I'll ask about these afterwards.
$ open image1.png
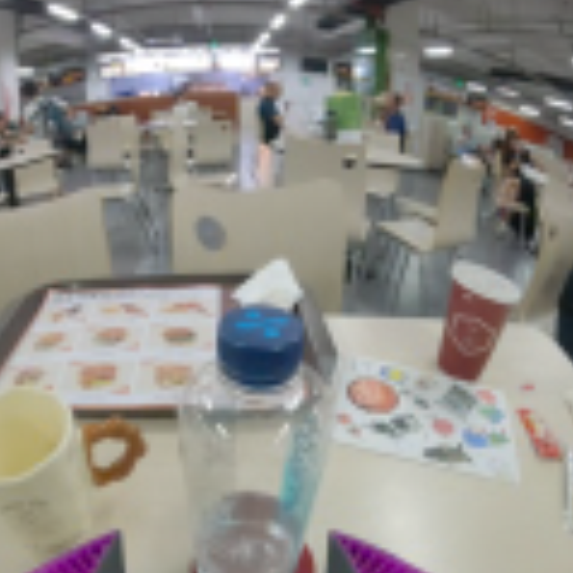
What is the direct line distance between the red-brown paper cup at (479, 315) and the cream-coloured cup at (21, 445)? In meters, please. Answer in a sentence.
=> As the crow flies, the red-brown paper cup at (479, 315) to the cream-coloured cup at (21, 445) is 0.466 meters.
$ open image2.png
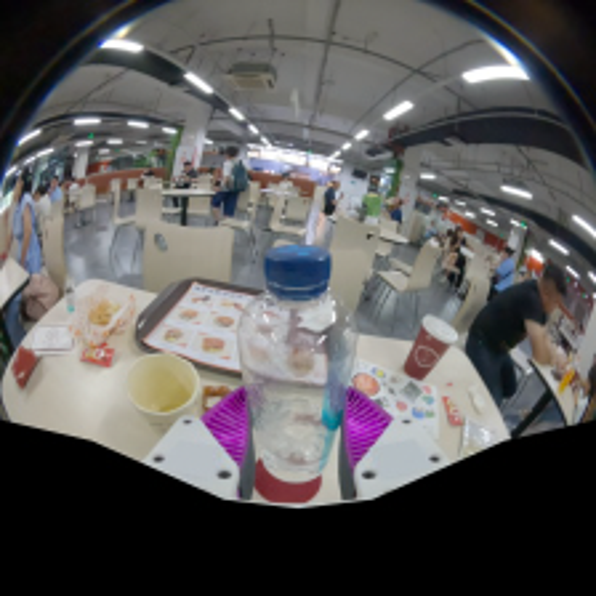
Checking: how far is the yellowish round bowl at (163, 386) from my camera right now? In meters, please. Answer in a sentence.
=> Relative to the camera, the yellowish round bowl at (163, 386) sits at a depth of 0.253 meters.
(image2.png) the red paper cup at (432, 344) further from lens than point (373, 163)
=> No
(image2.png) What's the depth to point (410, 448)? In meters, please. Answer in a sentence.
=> The estimated depth of point (410, 448) from the camera is 0.068 meters.
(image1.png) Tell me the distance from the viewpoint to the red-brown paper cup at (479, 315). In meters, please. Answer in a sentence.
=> The depth of the red-brown paper cup at (479, 315) is 0.439 meters.
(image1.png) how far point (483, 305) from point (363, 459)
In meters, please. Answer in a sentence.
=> The vector from point (483, 305) to point (363, 459) has a length of 0.217 meters.
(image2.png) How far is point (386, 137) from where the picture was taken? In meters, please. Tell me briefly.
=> Point (386, 137) sits 5.021 meters from the camera.
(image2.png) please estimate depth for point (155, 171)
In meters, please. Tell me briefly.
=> The depth of point (155, 171) is 4.428 meters.
